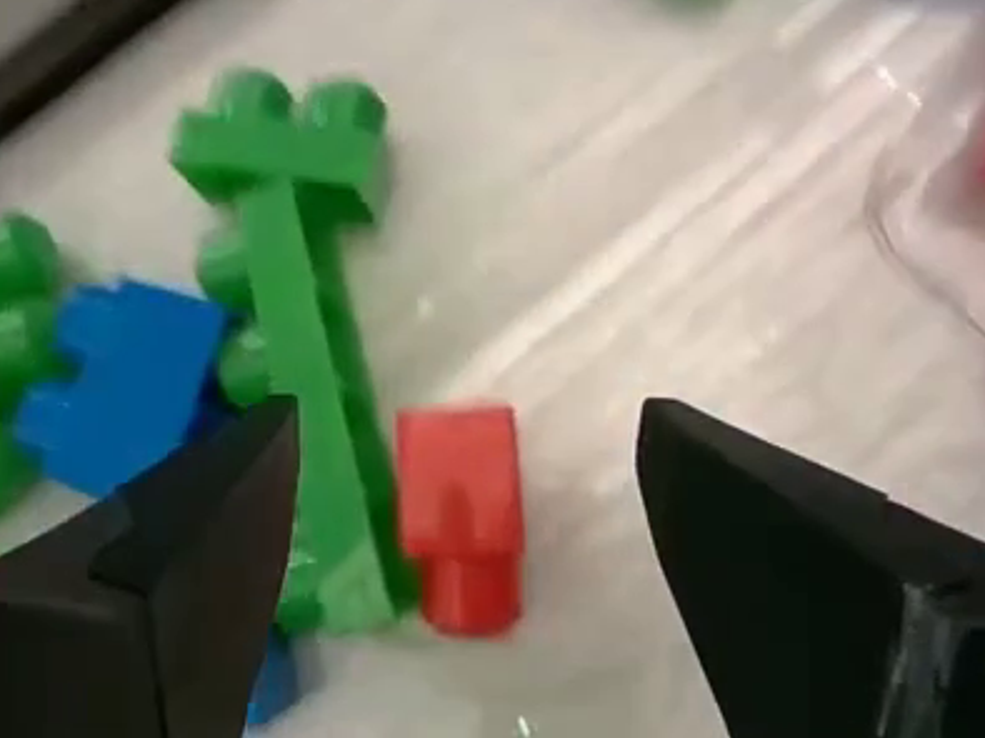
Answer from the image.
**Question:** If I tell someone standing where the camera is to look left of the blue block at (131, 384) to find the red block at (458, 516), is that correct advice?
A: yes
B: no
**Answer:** B

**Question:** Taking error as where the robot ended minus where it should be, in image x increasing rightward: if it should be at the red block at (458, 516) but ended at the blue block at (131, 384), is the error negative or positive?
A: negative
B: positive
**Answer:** A

